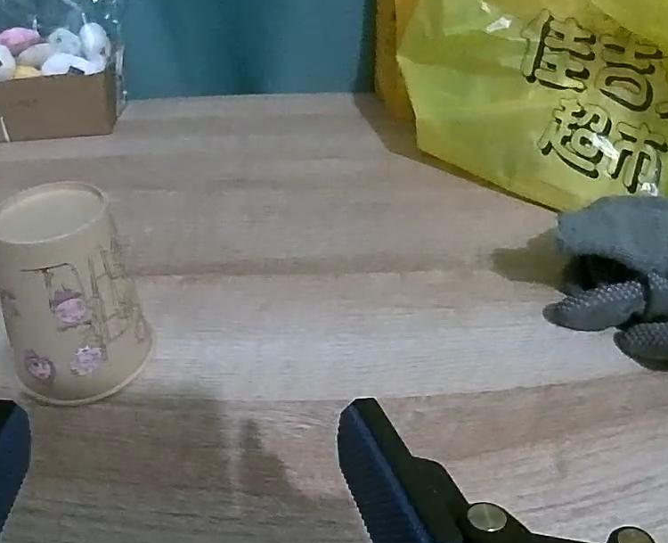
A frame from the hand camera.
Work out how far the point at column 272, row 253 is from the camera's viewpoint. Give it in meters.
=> 0.335 meters
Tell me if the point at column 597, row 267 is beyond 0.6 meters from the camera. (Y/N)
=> N
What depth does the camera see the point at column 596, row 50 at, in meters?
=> 0.363 meters
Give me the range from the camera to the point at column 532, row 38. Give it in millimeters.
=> 380 millimeters
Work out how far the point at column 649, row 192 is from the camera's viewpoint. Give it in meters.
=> 0.345 meters
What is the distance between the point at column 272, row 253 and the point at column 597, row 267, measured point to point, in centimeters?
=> 19.7 centimeters
